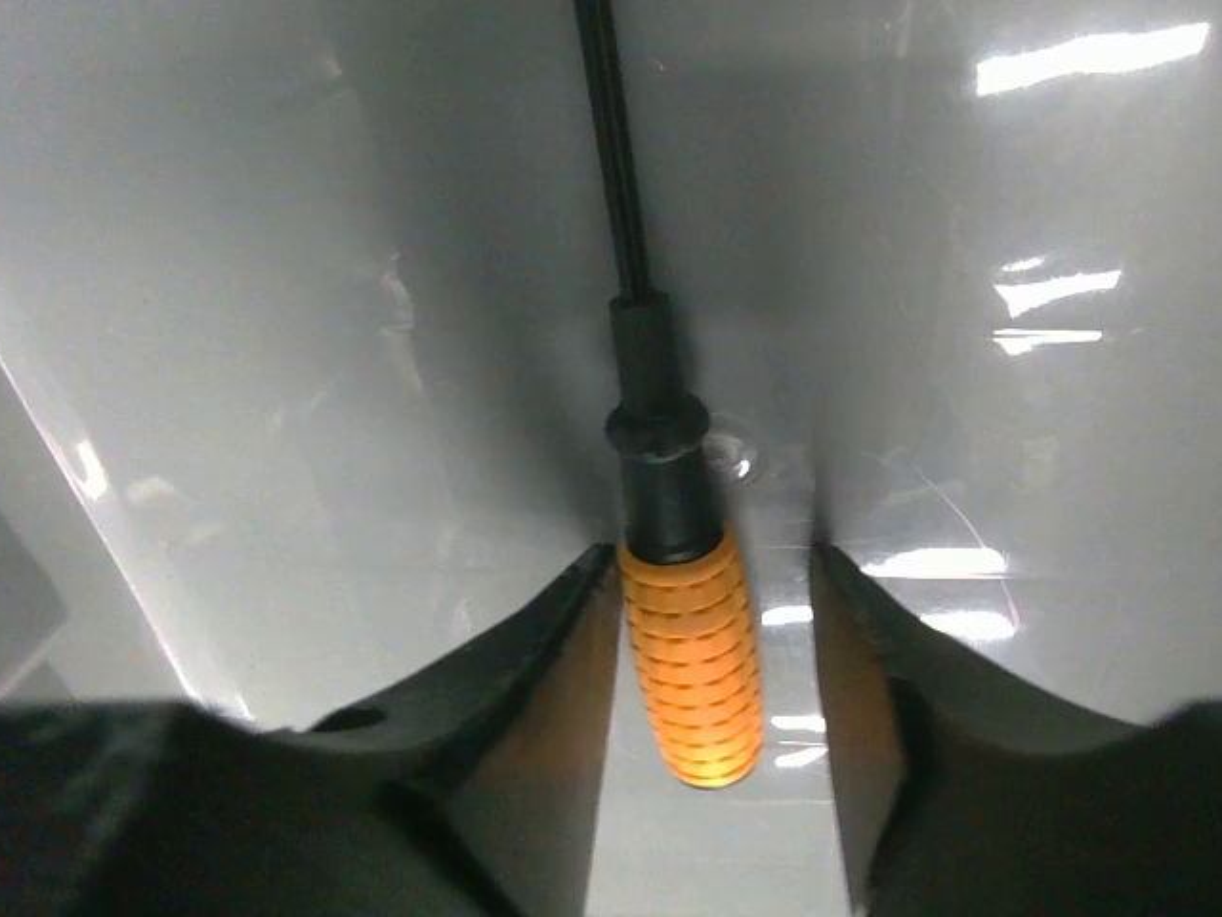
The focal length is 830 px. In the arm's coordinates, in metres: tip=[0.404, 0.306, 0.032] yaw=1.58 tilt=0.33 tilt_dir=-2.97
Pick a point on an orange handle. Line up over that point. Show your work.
Orange handle: at (692, 635)
Where the gripper would land: (717, 564)
Error right in the image ≈ -0.004 m
Error up in the image ≈ -0.003 m
Image right, in the arm's axes = (cos(yaw), sin(yaw)) = (cos(1.58), sin(1.58)) = (-0.009, 1.000)
Image up, in the arm's axes = (-sin(yaw), cos(yaw)) = (-1.000, -0.009)
Move = error right · image right + error up · image up = -0.004 · (-0.009, 1.000) + (-0.003) · (-1.000, -0.009) = (0.003, -0.004) m
New position = tip + move = (0.404, 0.306) + (0.003, -0.004) = (0.407, 0.302) m
Length of the move = √(0.003² + (-0.004)²) = 0.005 m
Lined up to begin with (within 0.02 m)? 0.005 < 0.02, so yes
